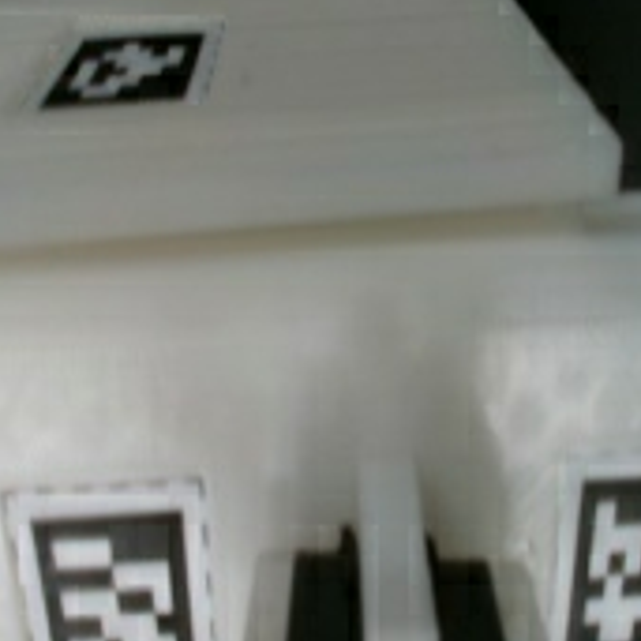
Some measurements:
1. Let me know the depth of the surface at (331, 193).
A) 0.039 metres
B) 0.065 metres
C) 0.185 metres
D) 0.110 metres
B
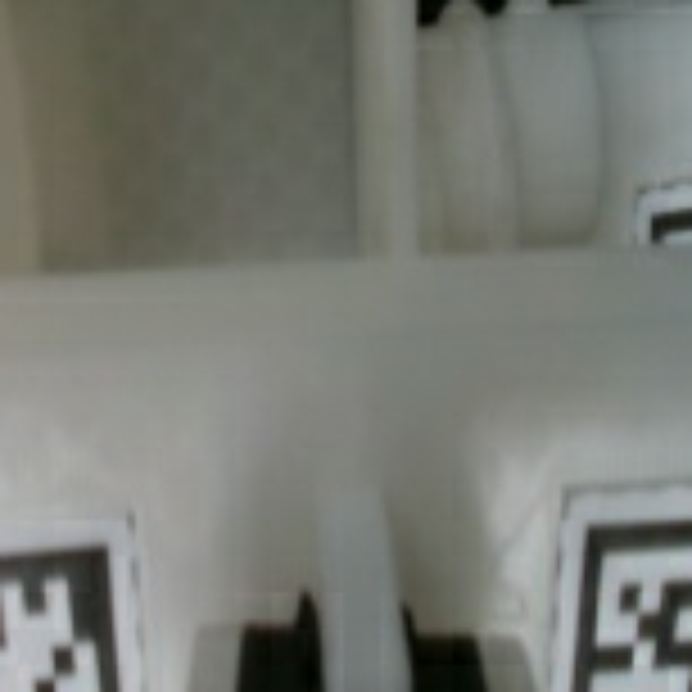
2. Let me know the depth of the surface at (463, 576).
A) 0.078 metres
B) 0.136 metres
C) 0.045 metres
A
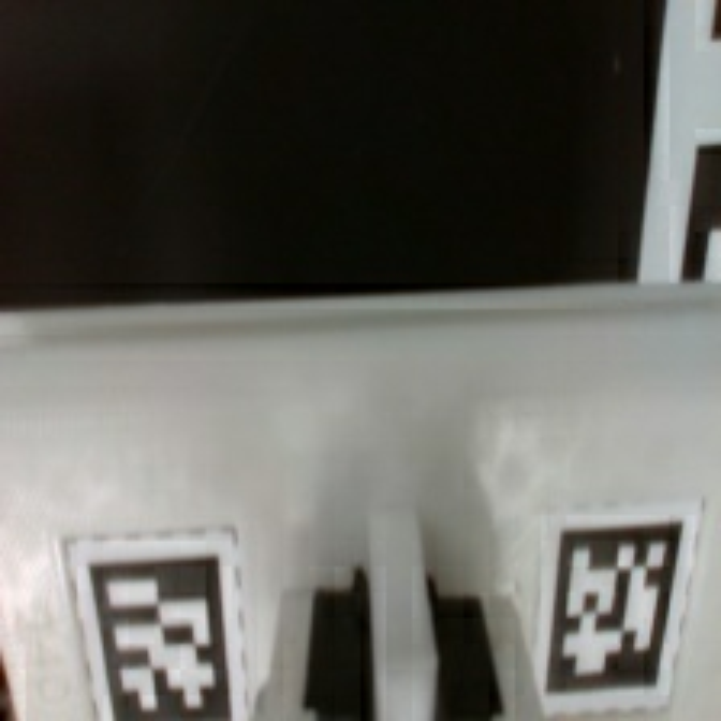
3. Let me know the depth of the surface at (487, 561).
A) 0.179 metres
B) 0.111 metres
B
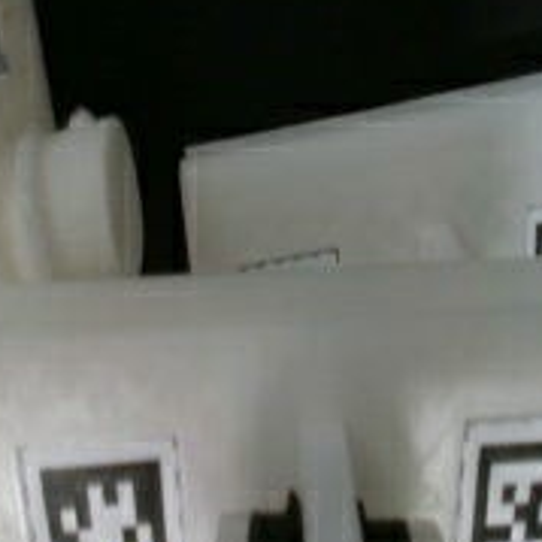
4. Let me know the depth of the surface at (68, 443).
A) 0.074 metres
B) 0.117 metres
A
